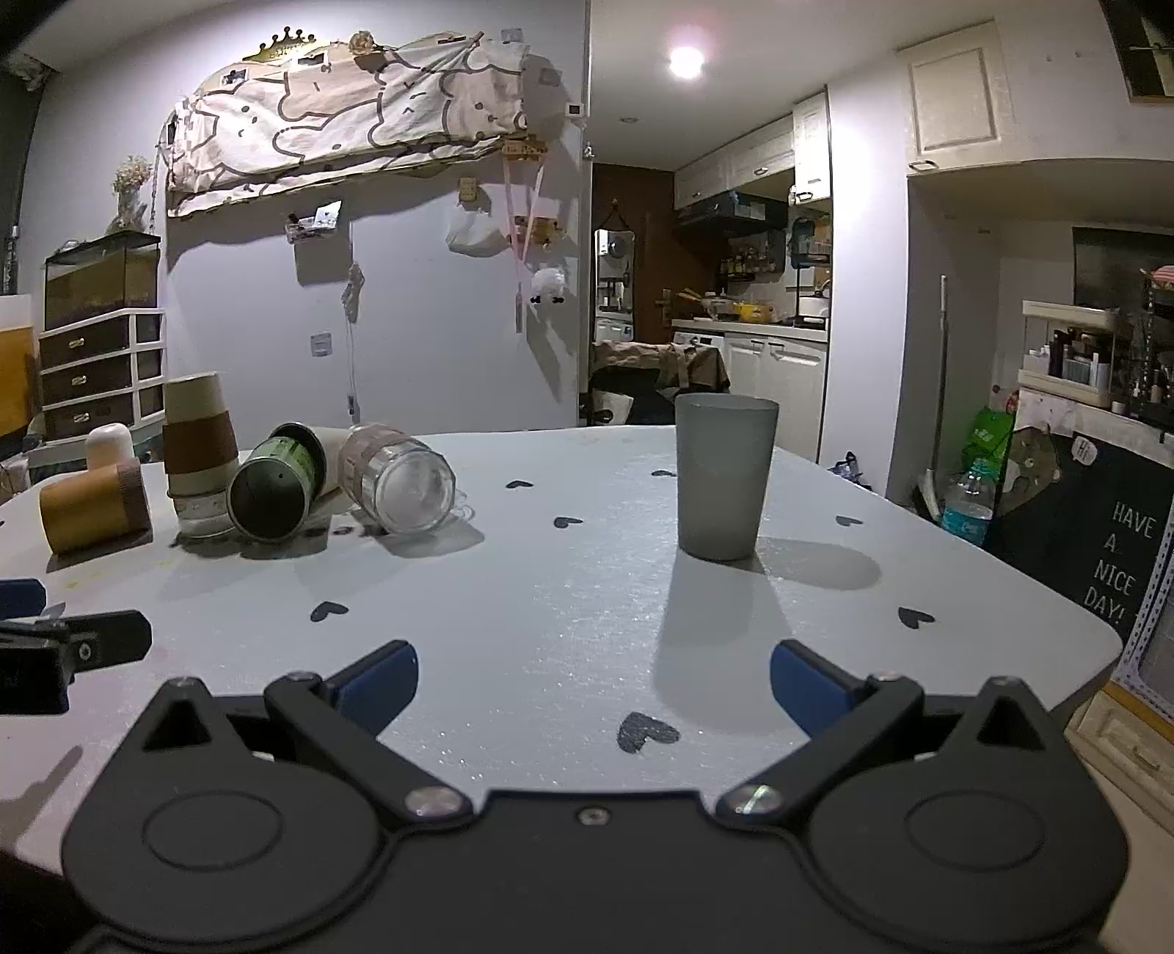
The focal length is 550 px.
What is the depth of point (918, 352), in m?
1.545
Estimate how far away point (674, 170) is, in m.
3.149
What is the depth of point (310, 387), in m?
1.235
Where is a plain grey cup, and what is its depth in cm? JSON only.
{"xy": [723, 432], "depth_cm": 36.4}
